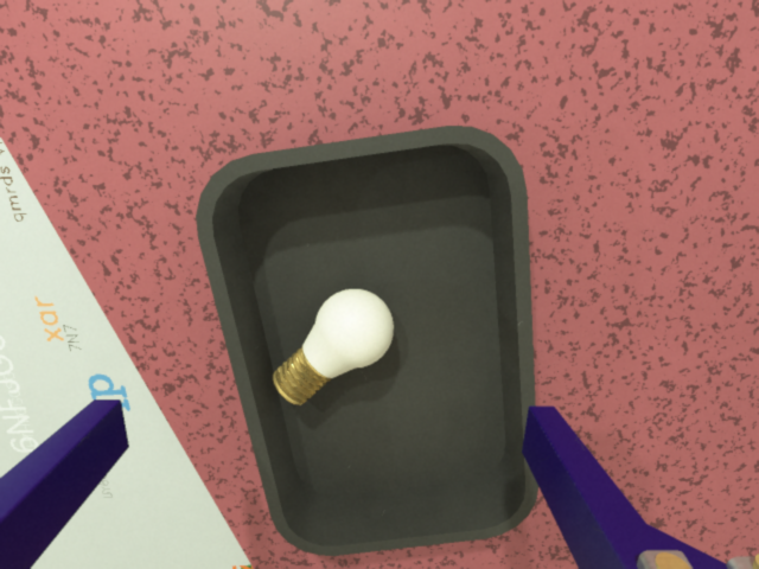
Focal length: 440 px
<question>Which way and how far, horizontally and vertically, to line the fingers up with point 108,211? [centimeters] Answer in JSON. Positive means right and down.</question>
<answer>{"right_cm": -8.8, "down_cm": -4.3}</answer>
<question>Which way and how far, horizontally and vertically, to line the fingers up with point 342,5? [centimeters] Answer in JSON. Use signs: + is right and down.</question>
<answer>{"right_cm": 0.2, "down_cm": -11.2}</answer>
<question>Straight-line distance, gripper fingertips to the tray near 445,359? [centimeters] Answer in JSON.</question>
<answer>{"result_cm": 8.2}</answer>
